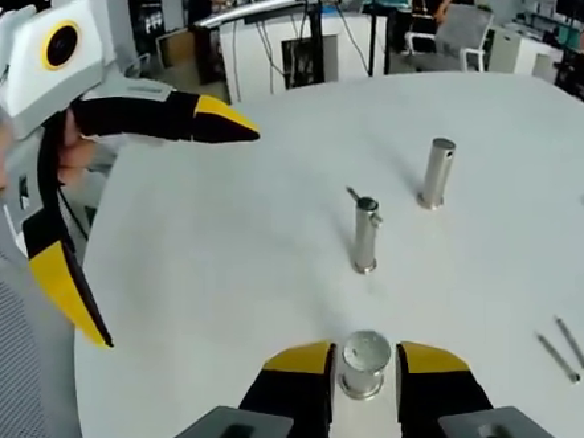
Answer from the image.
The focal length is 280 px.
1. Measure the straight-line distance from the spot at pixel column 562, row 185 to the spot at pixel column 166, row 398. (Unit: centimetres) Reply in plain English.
In the real scene, the spot at pixel column 562, row 185 and the spot at pixel column 166, row 398 are separated by 45.7 cm, point to point.
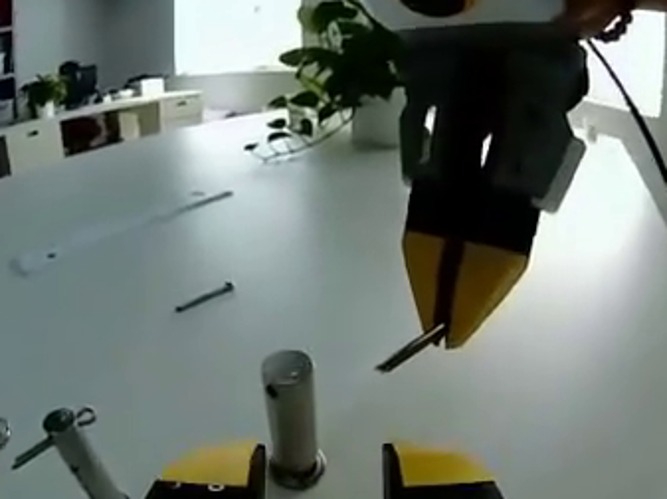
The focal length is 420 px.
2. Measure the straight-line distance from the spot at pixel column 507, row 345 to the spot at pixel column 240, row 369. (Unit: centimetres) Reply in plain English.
In the real scene, the spot at pixel column 507, row 345 and the spot at pixel column 240, row 369 are separated by 17.3 cm, point to point.
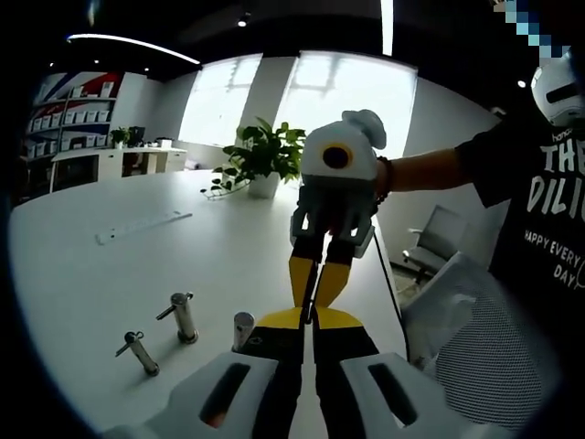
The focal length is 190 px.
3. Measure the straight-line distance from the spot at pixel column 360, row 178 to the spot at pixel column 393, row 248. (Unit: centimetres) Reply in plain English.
In the real scene, the spot at pixel column 360, row 178 and the spot at pixel column 393, row 248 are separated by 245.0 cm, point to point.
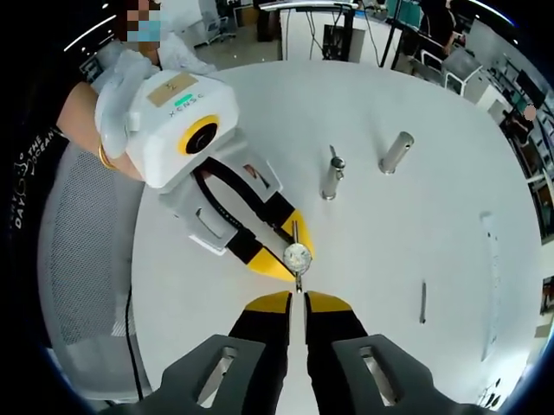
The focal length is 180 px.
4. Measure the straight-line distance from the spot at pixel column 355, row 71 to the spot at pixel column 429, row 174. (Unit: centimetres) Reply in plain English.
In the real scene, the spot at pixel column 355, row 71 and the spot at pixel column 429, row 174 are separated by 30.5 cm, point to point.
